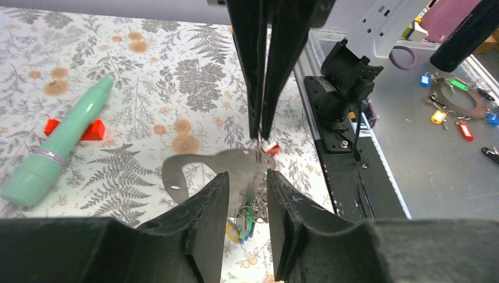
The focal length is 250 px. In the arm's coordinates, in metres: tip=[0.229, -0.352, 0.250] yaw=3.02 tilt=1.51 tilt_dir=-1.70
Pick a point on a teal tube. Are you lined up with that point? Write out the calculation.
Teal tube: at (33, 178)
Spot straight below the gripper: (225, 262)
Offset right in the image: about -0.256 m
Offset up in the image: about 0.082 m
Image right, in the arm's axes = (cos(yaw), sin(yaw)) = (cos(3.02), sin(3.02)) = (-0.993, 0.121)
Image up, in the arm's axes = (-sin(yaw), cos(yaw)) = (-0.121, -0.993)
Move = offset right * image right + offset up * image up = -0.256 * (-0.993, 0.121) + 0.082 * (-0.121, -0.993) = (0.244, -0.112) m
Goal = tip + move = (0.229, -0.352) + (0.244, -0.112) = (0.473, -0.464) m
Distance to move = sqrt(0.244^2 + (-0.112)^2) = 0.268 m
Lined up (within 0.02 m)? 0.268 >= 0.02, so no
